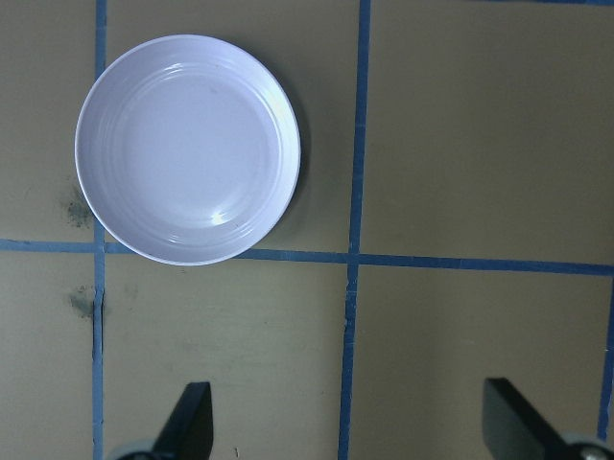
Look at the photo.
1. What depth does the camera see pixel 501,120 at? Tell me briefly.
Approximately 39.8cm.
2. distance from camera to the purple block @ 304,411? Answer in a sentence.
I don't see the purple block anywhere in the frame.
3. How far is pixel 519,113 away from pixel 198,59? Tell me briefly.
Estimated: 29.1cm.
